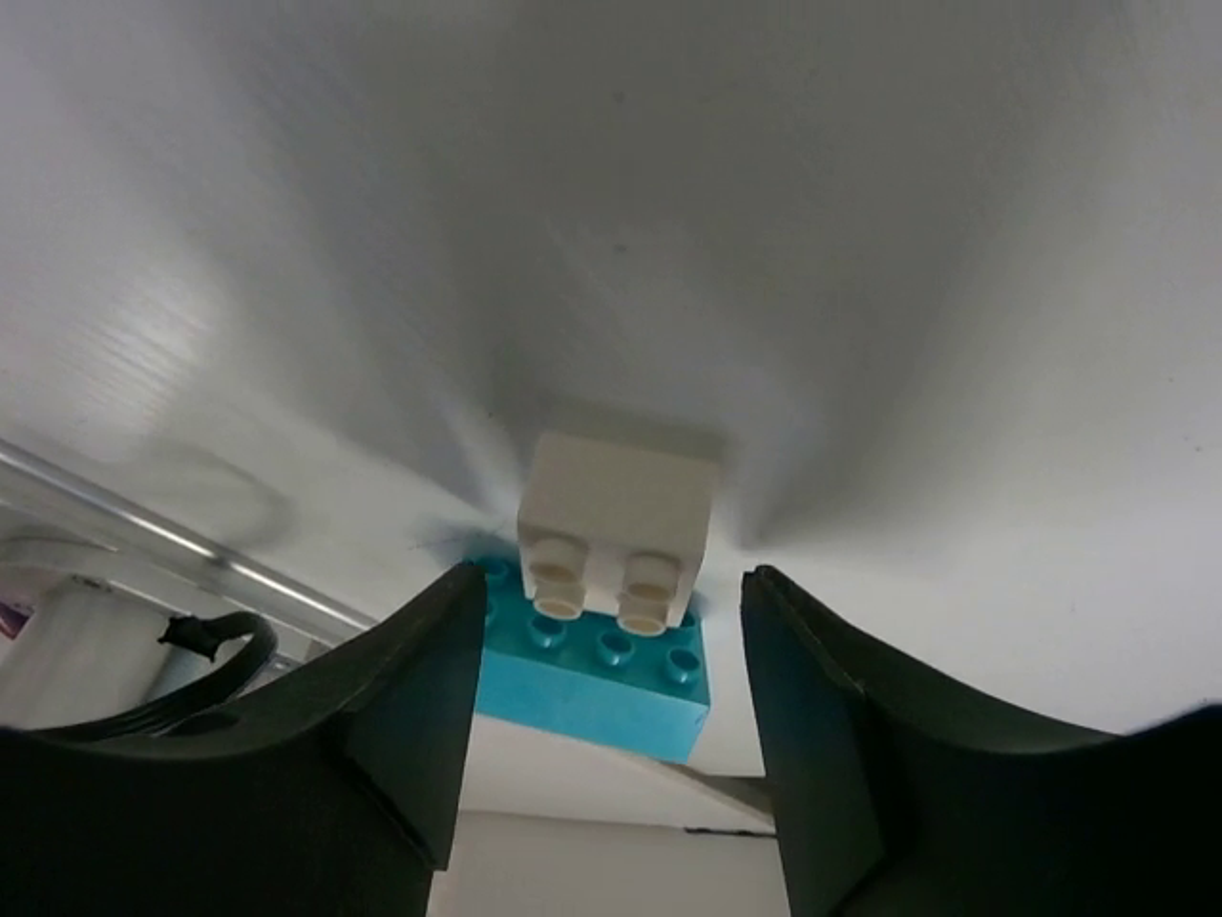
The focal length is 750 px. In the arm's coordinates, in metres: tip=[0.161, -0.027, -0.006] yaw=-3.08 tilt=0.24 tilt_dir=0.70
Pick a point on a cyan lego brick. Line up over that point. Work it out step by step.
Cyan lego brick: pixel (583, 679)
Spot straight below the gripper: (622, 525)
Gap right in the image ≈ -0.003 m
Gap up in the image ≈ -0.024 m
Image right, in the arm's axes = (cos(yaw), sin(yaw)) = (cos(-3.08), sin(-3.08)) = (-0.998, -0.062)
Image up, in the arm's axes = (-sin(yaw), cos(yaw)) = (0.062, -0.998)
Move = gap right × image right + gap up × image up = -0.003 × (-0.998, -0.062) + (-0.024) × (0.062, -0.998) = (0.002, 0.024) m
Goal = tip + move = (0.161, -0.027) + (0.002, 0.024) = (0.163, -0.003) m
Length of the move = √(0.002² + 0.024²) = 0.024 m
Already lined up (within 0.02 m)? 0.024 ≥ 0.02, so no
